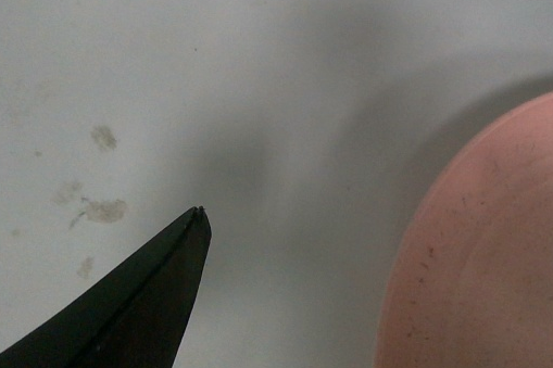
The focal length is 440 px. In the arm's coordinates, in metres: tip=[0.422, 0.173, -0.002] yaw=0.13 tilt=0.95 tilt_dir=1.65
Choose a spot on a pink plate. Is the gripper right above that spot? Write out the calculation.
Pink plate: at (481, 301)
Spot straight below the gripper: (339, 255)
Error right in the picture ≈ 0.054 m
Error up in the picture ≈ -0.016 m
Picture right, in the arm's axes = (cos(yaw), sin(yaw)) = (cos(0.13), sin(0.13)) = (0.992, 0.130)
Picture up, in the arm's axes = (-sin(yaw), cos(yaw)) = (-0.130, 0.992)
Move = error right * picture right + error up * picture up = 0.054 * (0.992, 0.130) + (-0.016) * (-0.130, 0.992) = (0.056, -0.009) m
Target = tip + move = (0.422, 0.173) + (0.056, -0.009) = (0.478, 0.164) m
Length of the move = sqrt(0.056^2 + (-0.009)^2) = 0.057 m
Lined up (within 0.02 m)? 0.057 >= 0.02, so no
